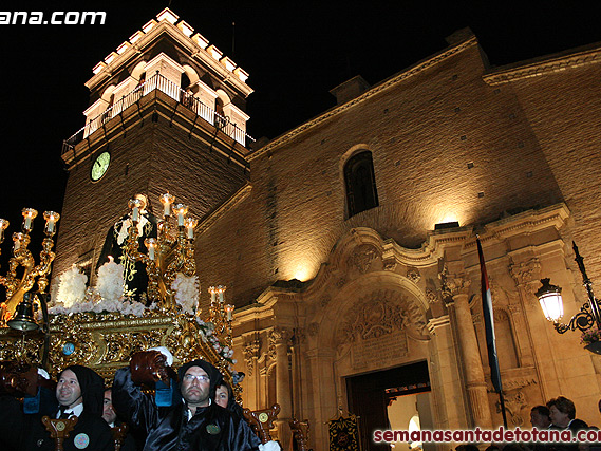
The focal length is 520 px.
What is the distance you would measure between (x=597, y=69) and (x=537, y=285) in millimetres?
5501

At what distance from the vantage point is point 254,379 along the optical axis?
13.4 meters

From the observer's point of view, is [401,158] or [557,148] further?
[401,158]

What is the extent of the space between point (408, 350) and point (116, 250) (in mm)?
6727

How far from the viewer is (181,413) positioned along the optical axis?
347 cm

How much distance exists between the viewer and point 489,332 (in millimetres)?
7790

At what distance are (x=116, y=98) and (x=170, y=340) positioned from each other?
21073mm

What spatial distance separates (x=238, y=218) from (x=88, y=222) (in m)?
7.84

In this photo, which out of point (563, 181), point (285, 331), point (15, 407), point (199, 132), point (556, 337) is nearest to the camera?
point (15, 407)

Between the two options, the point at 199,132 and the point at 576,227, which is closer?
the point at 576,227

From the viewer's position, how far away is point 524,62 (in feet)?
41.5

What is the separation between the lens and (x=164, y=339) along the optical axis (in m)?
5.65

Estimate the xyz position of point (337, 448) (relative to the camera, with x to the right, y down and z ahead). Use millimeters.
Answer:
(728, 4404, 10233)

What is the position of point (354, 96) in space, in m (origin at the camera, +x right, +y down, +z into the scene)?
(1.63, -3.92, 15.75)

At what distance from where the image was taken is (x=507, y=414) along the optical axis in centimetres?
958

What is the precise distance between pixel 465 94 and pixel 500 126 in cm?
154

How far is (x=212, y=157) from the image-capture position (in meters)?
22.8

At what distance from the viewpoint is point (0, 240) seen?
7240 mm

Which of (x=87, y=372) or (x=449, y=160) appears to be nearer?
(x=87, y=372)

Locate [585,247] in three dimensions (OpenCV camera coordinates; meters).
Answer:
(5.71, 0.44, 10.50)

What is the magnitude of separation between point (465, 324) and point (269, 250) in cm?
673

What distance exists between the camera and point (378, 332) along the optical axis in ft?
40.3

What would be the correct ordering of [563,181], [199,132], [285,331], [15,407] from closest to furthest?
[15,407] < [563,181] < [285,331] < [199,132]
